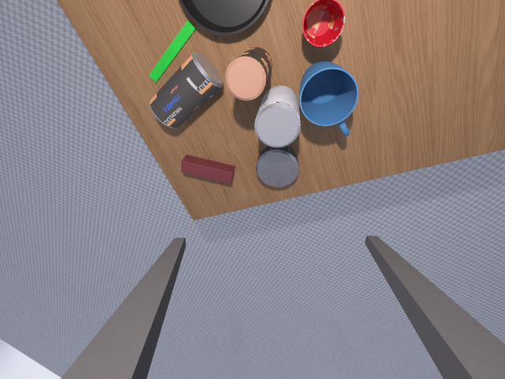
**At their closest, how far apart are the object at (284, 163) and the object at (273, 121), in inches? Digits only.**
1.7

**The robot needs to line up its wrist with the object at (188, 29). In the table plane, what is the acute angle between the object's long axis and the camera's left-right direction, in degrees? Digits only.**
45

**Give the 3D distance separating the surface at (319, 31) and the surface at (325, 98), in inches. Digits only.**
4.1

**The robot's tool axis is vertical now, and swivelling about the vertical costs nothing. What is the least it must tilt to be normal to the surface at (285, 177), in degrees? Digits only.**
0

